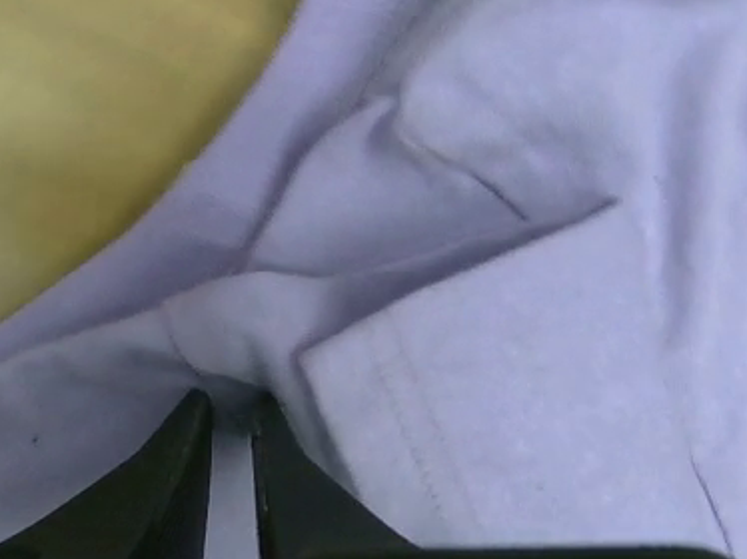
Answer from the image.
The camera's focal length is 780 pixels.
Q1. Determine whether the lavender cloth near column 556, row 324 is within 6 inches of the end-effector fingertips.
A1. Yes

